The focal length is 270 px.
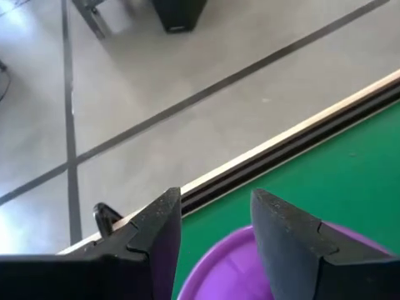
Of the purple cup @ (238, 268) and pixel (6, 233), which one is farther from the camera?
pixel (6, 233)
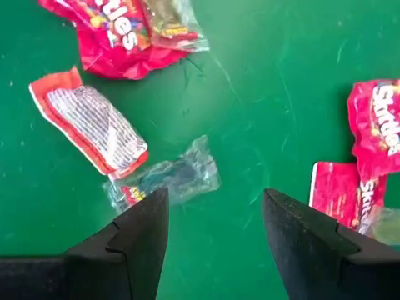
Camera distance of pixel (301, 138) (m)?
0.21 m
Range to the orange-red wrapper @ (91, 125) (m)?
0.16 m
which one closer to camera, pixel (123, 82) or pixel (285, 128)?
pixel (123, 82)
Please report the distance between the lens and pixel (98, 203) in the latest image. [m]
0.18 m
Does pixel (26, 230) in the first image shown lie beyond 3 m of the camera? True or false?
false
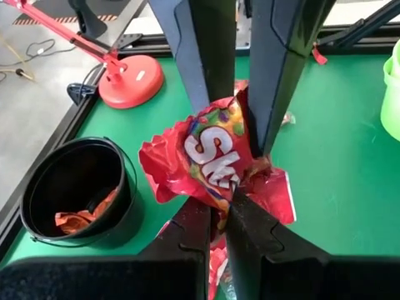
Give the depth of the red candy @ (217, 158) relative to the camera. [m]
0.09 m
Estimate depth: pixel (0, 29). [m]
3.07 m
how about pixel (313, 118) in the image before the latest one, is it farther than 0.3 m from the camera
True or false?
false
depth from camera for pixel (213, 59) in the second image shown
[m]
0.19 m
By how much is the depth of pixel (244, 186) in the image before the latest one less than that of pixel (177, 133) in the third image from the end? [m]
1.41 m
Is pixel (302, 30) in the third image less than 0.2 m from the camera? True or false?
true
